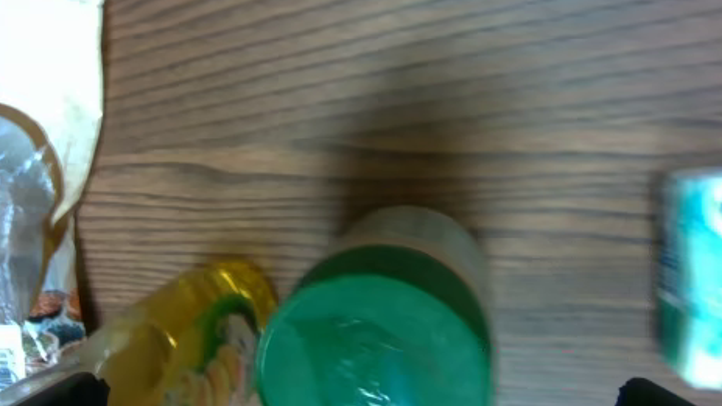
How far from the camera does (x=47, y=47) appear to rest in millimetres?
211

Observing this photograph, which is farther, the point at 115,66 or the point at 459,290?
the point at 115,66

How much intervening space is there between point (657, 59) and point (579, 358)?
0.12 m

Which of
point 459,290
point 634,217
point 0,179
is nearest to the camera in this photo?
point 459,290

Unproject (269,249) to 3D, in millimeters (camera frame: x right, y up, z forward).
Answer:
(-40, -21, 222)

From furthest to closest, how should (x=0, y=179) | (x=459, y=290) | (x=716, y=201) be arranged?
(x=0, y=179) → (x=716, y=201) → (x=459, y=290)

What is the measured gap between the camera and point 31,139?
0.708 ft

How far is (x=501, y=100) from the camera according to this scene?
0.620 ft

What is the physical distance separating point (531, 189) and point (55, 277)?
209 millimetres

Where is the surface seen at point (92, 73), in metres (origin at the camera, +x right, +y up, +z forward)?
(-0.113, 0.054, 0.216)

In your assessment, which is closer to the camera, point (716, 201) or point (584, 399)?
point (716, 201)

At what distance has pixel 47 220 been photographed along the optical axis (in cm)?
22.3

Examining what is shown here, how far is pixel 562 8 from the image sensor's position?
178mm

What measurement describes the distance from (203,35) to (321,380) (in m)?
0.15

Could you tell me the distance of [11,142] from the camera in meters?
0.22

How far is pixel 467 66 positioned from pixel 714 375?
0.14m

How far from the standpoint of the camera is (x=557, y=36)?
0.592 feet

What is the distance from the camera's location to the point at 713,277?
0.16 metres

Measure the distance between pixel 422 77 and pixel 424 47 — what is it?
0.035 feet

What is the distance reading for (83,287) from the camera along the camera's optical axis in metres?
0.25

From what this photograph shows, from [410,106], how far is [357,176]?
3.5cm

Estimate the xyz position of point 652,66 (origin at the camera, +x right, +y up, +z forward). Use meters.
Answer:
(0.103, 0.048, 0.176)

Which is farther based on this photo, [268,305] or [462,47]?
[268,305]
